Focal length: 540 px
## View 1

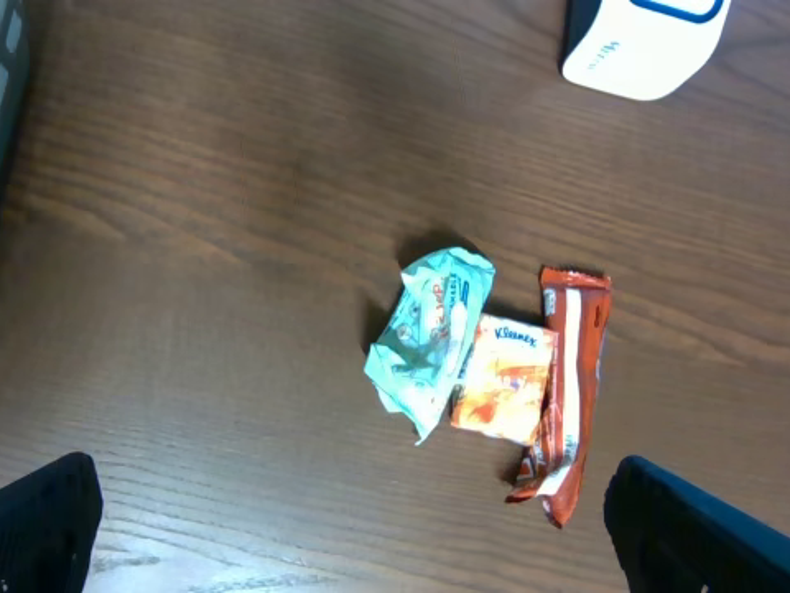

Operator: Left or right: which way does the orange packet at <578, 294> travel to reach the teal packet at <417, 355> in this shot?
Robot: Left
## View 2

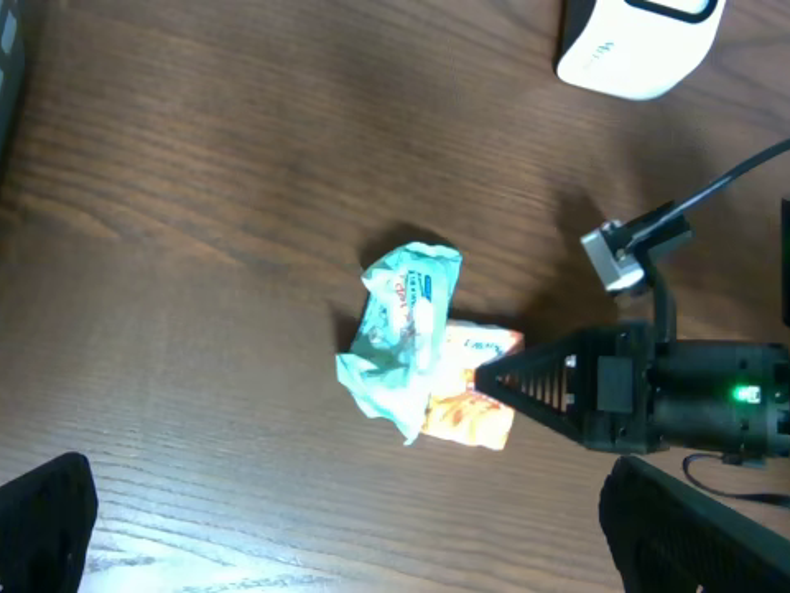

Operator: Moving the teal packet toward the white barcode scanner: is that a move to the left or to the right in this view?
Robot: Right
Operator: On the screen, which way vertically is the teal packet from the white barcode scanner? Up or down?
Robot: Down
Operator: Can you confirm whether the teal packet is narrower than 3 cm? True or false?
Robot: False
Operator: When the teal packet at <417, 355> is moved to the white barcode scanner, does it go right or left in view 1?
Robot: Right
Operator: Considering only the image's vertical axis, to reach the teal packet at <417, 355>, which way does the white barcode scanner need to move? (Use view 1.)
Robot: Down
